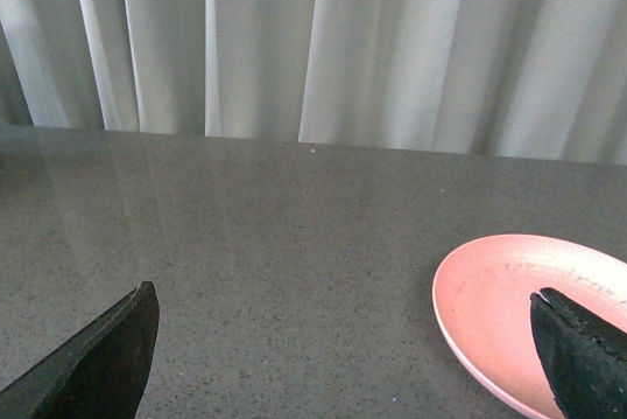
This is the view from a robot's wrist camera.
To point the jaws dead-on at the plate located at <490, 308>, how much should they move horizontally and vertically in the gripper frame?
Translate 16.9 cm to the right and 22.7 cm down.
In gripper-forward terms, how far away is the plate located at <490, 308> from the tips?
Looks like 24.4 cm.
